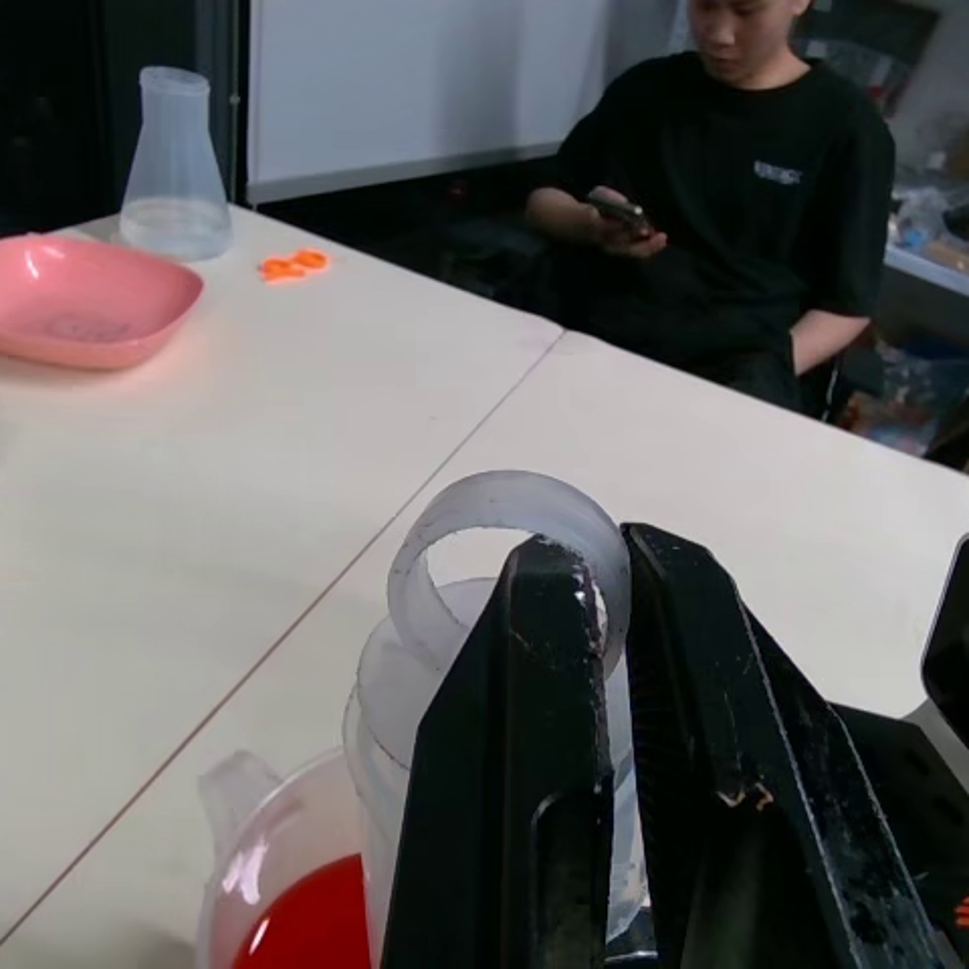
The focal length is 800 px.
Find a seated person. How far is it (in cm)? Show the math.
Location: (739, 182)
Edges: (575, 123), (884, 236)
Size in pixels = sqrt((884 - 575)^2 + (236 - 123)^2) = 329 px
Actual size: about 49.7 cm
Distance from the camera = focal length * actual size / size in pixels = 800 * 49.7 / 329 = 120.9 cm
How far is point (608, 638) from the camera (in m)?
0.09
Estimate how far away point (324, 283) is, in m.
0.67
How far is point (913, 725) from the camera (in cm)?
16.4
